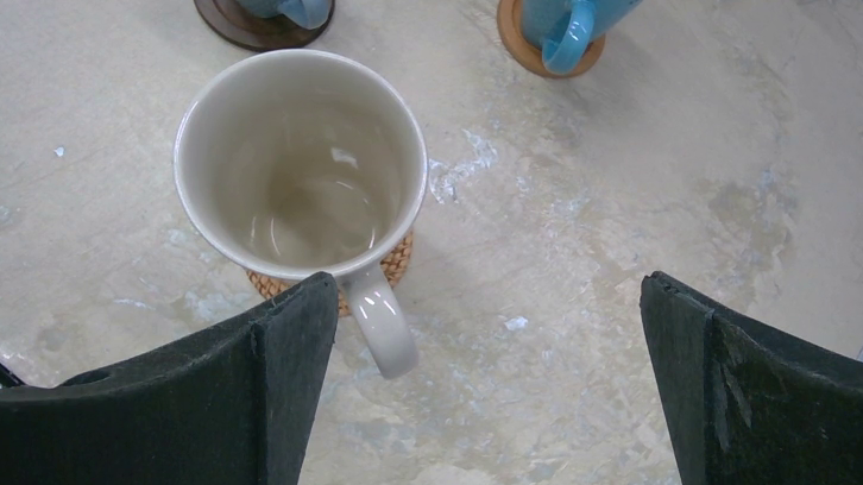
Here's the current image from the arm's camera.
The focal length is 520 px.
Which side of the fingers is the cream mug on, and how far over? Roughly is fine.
Looks like 4 inches to the left.
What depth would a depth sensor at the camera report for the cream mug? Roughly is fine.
About 11 inches.
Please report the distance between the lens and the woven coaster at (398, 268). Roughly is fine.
13 inches.
